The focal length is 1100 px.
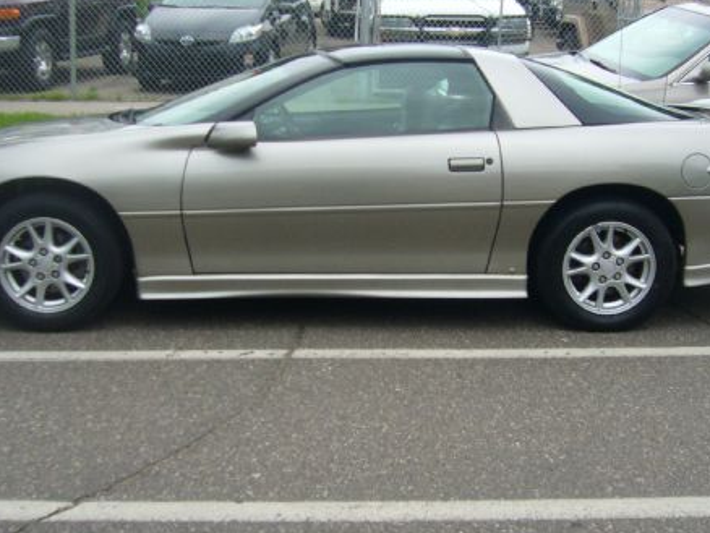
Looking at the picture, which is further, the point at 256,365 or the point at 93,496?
the point at 256,365

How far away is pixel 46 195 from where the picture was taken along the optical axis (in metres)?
5.47

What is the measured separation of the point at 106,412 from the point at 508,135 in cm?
244

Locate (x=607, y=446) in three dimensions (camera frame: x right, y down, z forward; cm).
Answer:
(99, 71, 434)

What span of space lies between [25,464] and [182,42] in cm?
936

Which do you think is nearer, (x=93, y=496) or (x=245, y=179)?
(x=93, y=496)

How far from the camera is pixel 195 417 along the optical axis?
15.0ft

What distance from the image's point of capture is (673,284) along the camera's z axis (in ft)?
19.0

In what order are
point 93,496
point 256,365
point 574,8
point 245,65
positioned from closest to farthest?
1. point 93,496
2. point 256,365
3. point 245,65
4. point 574,8

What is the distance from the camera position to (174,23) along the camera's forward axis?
12997 mm

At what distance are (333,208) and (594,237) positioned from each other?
1.35 meters

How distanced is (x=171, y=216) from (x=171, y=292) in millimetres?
390

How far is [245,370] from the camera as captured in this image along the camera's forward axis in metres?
5.14

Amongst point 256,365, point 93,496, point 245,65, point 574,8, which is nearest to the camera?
point 93,496

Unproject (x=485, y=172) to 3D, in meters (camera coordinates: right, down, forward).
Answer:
(0.66, -0.47, 5.52)

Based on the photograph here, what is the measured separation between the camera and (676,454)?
4.28 meters

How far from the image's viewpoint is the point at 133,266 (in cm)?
560

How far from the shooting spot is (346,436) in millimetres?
4400

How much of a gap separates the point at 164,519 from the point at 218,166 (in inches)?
87.1

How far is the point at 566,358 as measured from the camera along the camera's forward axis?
537 cm

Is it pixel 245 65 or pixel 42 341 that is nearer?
pixel 42 341

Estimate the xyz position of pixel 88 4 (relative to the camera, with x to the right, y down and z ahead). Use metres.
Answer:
(-3.49, -3.44, 14.29)

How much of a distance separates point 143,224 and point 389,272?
126 centimetres
